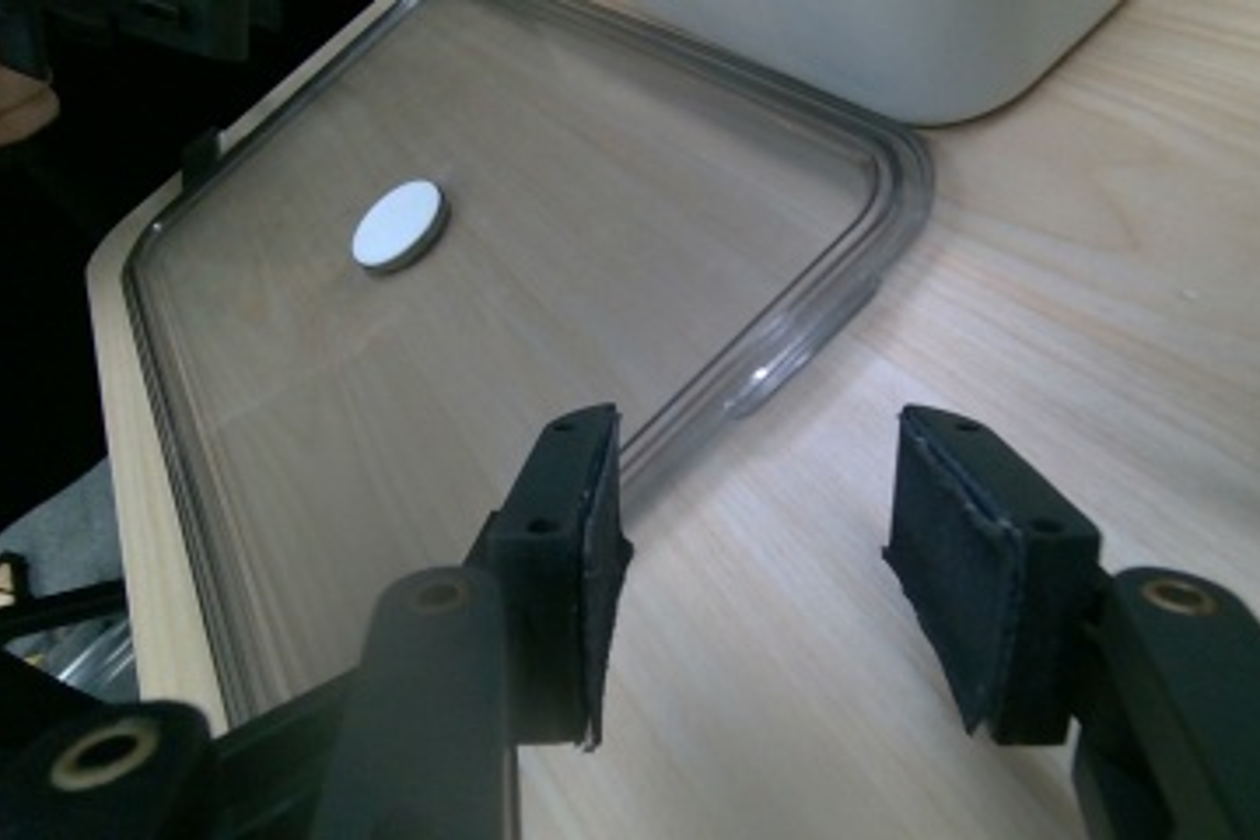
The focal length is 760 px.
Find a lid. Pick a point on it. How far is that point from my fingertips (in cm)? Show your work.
Where the fingertips would meet: pixel (751, 462), depth ≈ 11.2 cm
Lid: pixel (691, 204), depth ≈ 20.1 cm
Ahead = object depth - fingertip depth = 20.1 - 11.2 = 8.9 cm
Right of the fingertips ≈ -0.9 cm
Down from the fingertips ≈ -6.3 cm
Total distance = √(ahead² + right² + down²) = √(8.9² + (-0.9)² + (-6.3)²) = 10.9 cm
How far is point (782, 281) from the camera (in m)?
0.17
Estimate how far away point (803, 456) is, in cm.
15.3
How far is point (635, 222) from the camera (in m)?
0.21
